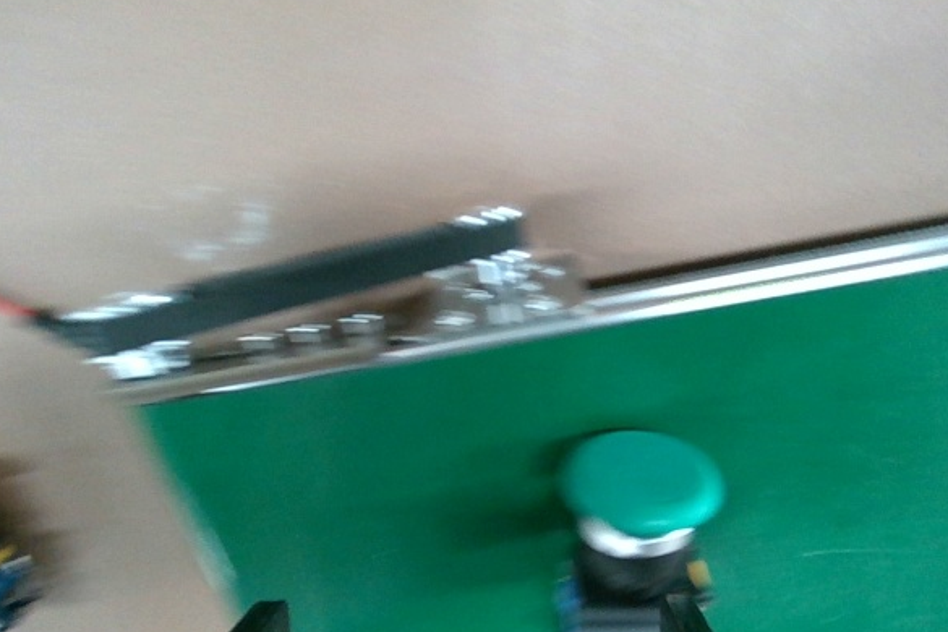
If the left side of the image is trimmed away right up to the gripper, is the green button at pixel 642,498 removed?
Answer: no
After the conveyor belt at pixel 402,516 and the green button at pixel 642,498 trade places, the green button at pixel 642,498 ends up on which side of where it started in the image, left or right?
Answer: left
